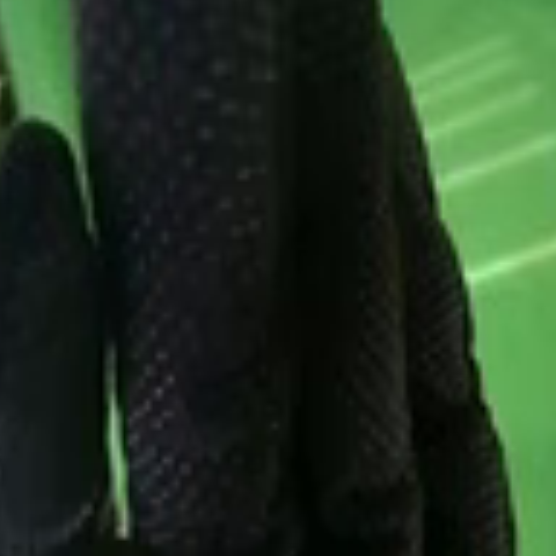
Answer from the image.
The z-distance from the camera to point <425, 83> is 1.14 meters.
Point <425, 26> is at a depth of 1.13 meters.
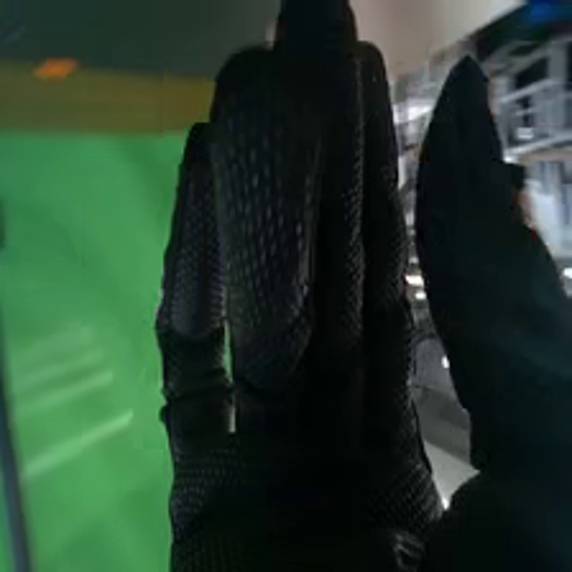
The z-distance from the camera to point <29, 123> is 0.29 meters.
Point <19, 57> is at a depth of 0.21 meters.
